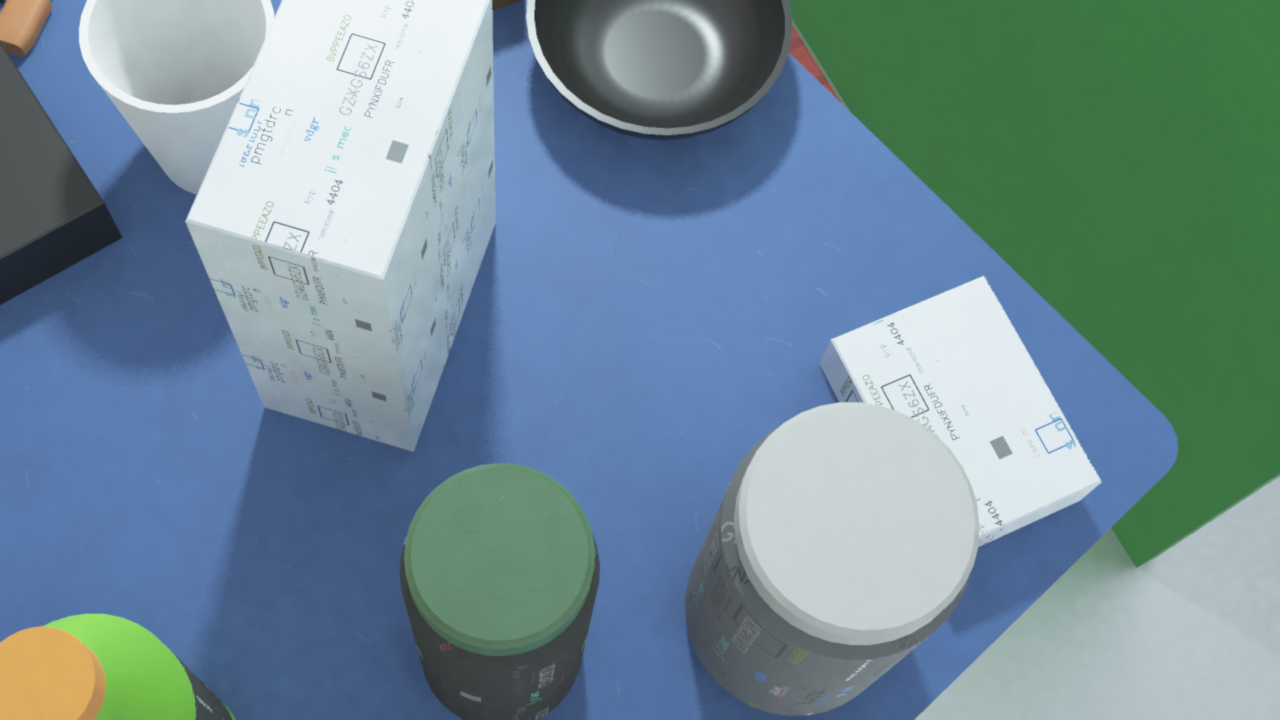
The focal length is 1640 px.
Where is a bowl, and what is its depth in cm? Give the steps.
Location: (661, 60)
Edge pixels: (543, 70), (781, 70)
Size in pixels = 781 - 543 = 238 px
True size ≈ 9.8 cm
Depth = focal length × true size / size in pixels = 1640 × 9.8 / 238 = 67.5 cm
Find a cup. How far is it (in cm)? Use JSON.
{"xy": [175, 71], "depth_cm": 66.2}
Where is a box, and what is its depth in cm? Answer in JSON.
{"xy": [354, 206], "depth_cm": 48.9}
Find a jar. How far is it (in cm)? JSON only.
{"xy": [830, 557], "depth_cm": 49.2}
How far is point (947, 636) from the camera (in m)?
0.628
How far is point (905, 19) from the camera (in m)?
1.291
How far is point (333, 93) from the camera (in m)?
0.502
